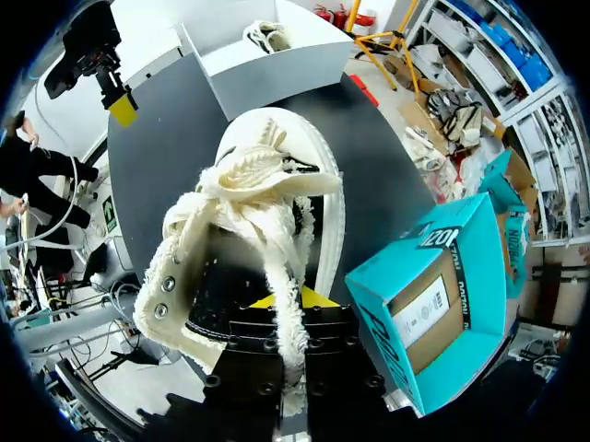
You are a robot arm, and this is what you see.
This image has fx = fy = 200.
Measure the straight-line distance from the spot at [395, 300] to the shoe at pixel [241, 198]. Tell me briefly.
Roughly 38.7 cm.
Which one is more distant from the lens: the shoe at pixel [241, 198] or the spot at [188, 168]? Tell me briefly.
The spot at [188, 168] is deeper.
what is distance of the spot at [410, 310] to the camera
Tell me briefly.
Maybe 34.2 cm.
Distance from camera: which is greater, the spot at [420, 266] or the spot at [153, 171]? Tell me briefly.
It would be the spot at [153, 171].
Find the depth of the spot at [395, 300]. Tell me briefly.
Looks like 34.2 cm.
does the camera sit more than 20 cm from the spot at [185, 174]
Yes
